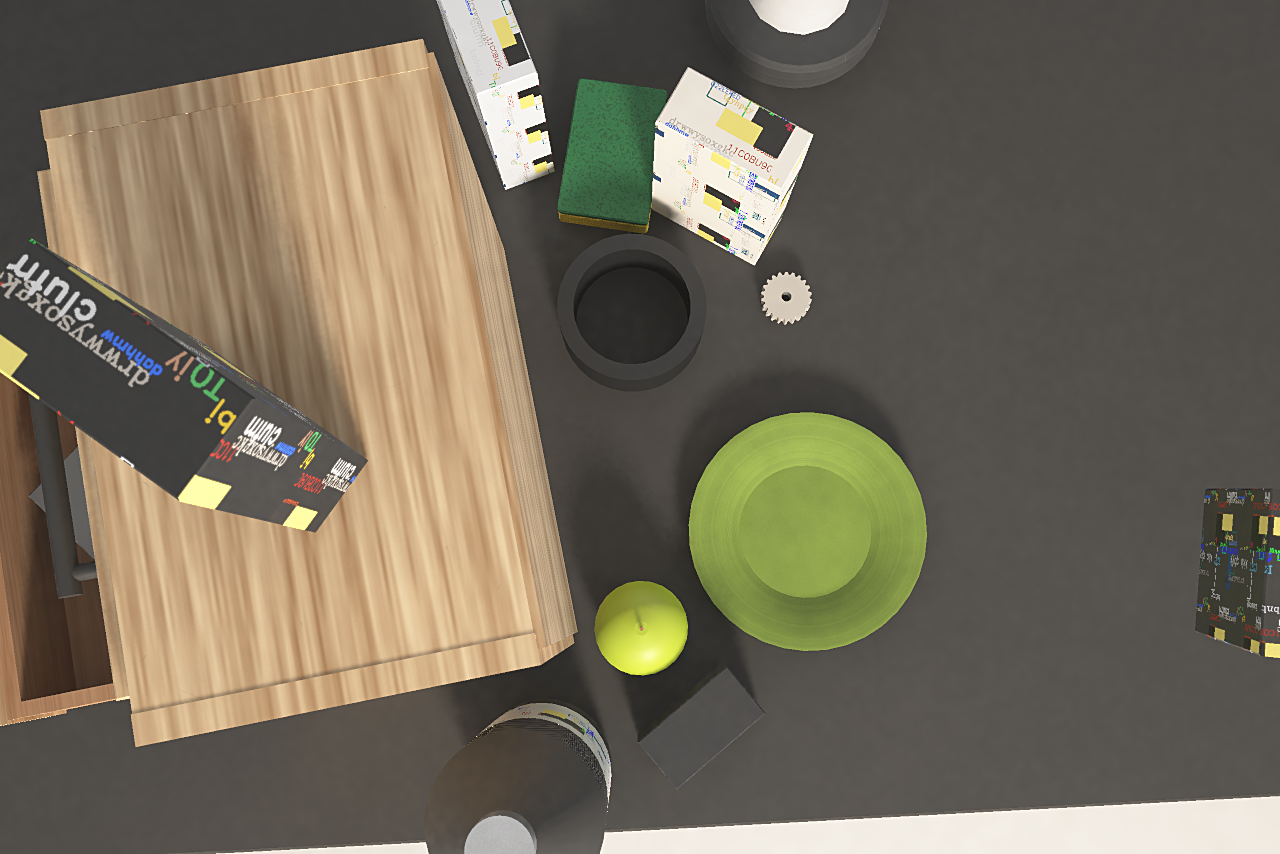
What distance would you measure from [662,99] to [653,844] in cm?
96.4

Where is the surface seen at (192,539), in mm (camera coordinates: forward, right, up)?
(580, -189, -47)

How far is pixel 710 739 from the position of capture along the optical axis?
849 mm

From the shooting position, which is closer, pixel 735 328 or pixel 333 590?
pixel 333 590

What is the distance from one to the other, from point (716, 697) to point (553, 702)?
106 millimetres

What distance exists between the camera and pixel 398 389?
589mm

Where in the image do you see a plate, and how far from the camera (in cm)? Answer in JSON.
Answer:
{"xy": [807, 531], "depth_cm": 91.5}

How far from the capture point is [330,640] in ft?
1.887

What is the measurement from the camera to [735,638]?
2.984 feet

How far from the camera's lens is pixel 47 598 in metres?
0.765

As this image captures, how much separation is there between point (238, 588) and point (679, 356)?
1.249ft

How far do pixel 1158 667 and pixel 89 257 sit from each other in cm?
70.0

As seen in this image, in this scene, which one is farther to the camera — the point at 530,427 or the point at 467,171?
the point at 530,427

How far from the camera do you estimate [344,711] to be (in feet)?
2.959

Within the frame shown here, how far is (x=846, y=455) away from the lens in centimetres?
91.5

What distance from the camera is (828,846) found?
5.213 feet

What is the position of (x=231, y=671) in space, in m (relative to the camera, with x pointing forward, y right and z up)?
(0.573, -0.170, -0.102)

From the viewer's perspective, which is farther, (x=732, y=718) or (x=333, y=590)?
(x=732, y=718)
